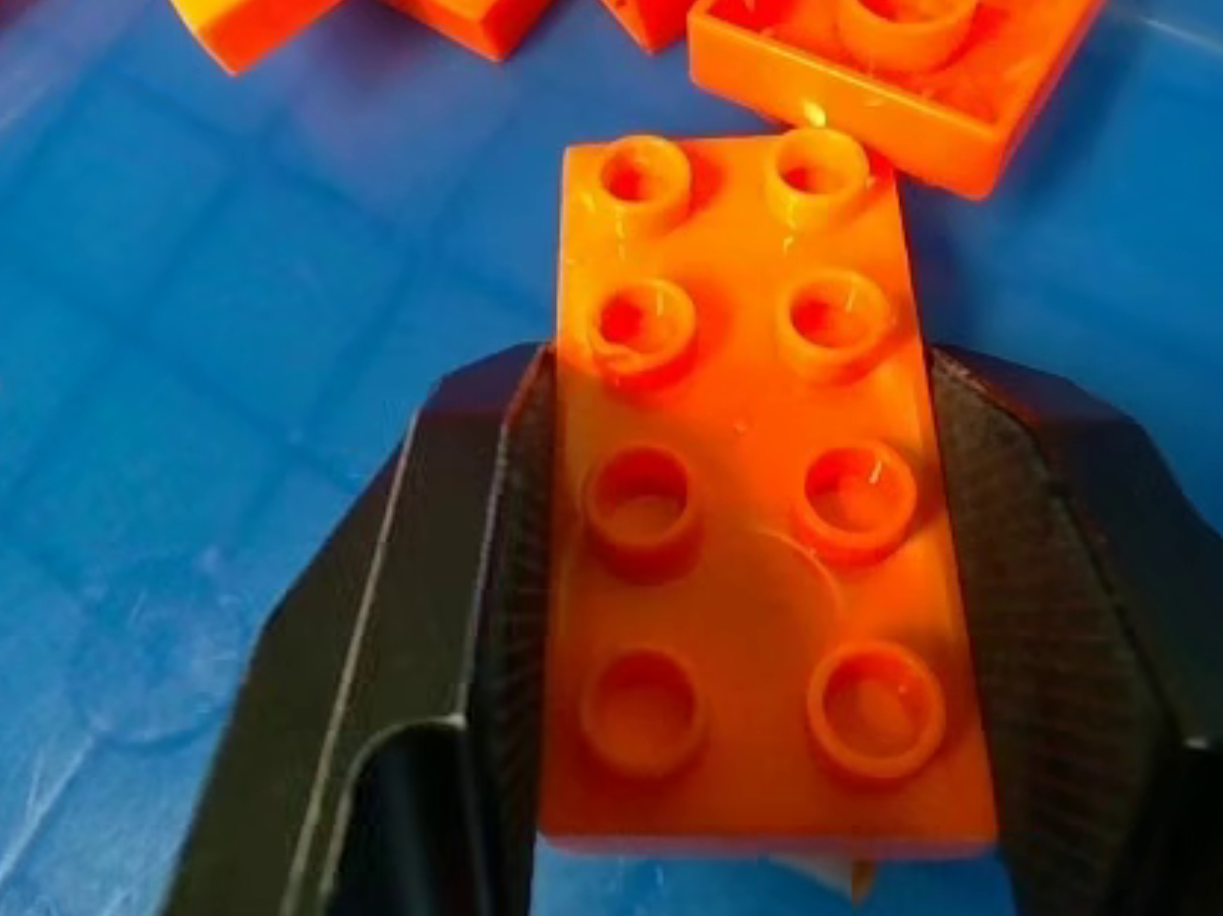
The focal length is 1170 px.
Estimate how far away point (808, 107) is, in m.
0.11
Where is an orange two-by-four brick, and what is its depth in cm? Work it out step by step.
Position in the image: (750, 513)
Edge pixels: (766, 849), (790, 131)
Span in pixels = √((790 - 766)² + (849 - 131)²) = 718 px
Actual span ≈ 6.1 cm
Distance from the camera = focal length · actual span / span in pixels = 1170 · 6.1 / 718 = 9.9 cm
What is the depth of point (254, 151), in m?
0.14
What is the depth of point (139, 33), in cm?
14.6
